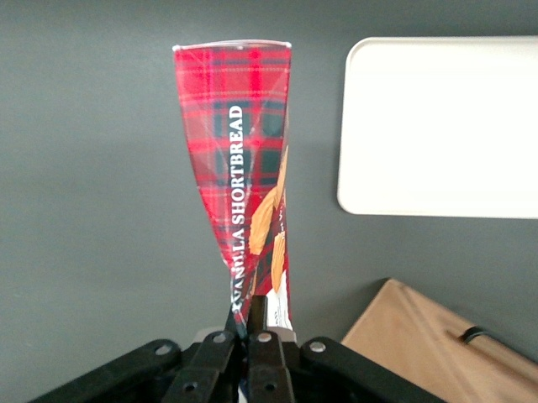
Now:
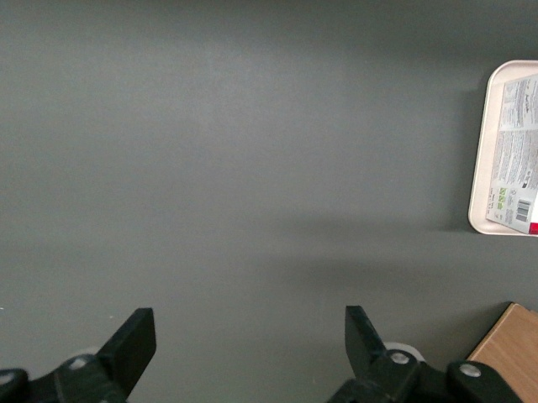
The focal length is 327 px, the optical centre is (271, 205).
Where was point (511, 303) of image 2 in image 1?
[387, 279]
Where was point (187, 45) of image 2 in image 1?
[43, 32]
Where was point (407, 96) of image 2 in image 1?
hidden
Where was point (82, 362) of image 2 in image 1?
on the gripper
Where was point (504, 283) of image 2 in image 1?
[381, 261]
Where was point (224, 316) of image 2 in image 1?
[119, 296]
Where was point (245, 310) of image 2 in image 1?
[136, 290]
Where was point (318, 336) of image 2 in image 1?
[207, 313]
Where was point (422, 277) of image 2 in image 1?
[300, 257]
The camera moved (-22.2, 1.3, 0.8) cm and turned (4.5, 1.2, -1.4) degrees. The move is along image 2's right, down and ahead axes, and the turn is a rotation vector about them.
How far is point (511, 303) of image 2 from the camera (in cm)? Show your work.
Match in image 1: (387, 279)
Lens distortion: small
With the camera's turn undone = (387, 279) rotated by (-4.5, -1.2, 1.4) degrees = (380, 309)
Parallax in x = 380 - 511 = -131 px
Pixels from centre = 380 - 271 = 109 px
Depth = (focal length * move right - pixels from centre * move ahead) / parallax = (327 * (-22.2) - 109 * 0.8) / (-131) = (-7259.4 - 87.2) / (-131) = -7346.6 / (-131) = 56.1 cm
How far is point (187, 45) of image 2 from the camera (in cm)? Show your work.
Match in image 1: (43, 32)
Lens distortion: small
With the camera's turn undone = (43, 32) rotated by (-4.5, -1.2, 1.4) degrees = (46, 56)
Parallax in x = 46 - 187 = -141 px
Pixels from centre = 46 - 271 = -225 px
Depth = (focal length * move right - pixels from centre * move ahead) / parallax = (327 * (-22.2) - (-225) * 0.8) / (-141) = (-7259.4 - (-180)) / (-141) = -7079.4 / (-141) = 50.2 cm
